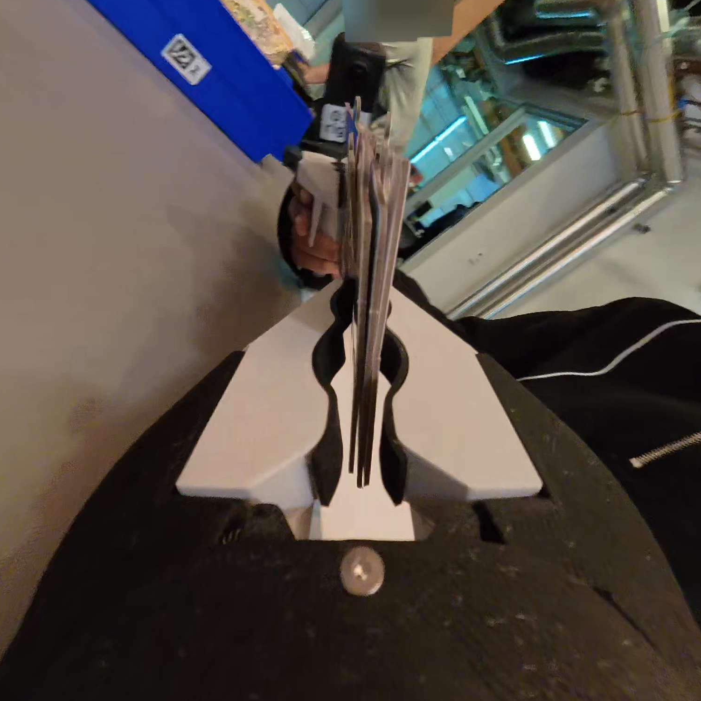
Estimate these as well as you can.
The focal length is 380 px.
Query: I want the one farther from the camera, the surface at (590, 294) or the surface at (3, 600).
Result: surface at (590, 294)
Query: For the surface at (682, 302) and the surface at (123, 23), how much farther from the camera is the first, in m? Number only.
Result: 1.94
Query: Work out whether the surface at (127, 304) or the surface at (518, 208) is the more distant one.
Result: surface at (518, 208)
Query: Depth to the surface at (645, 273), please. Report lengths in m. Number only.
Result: 2.56
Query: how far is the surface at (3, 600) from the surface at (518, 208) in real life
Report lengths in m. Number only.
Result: 3.61
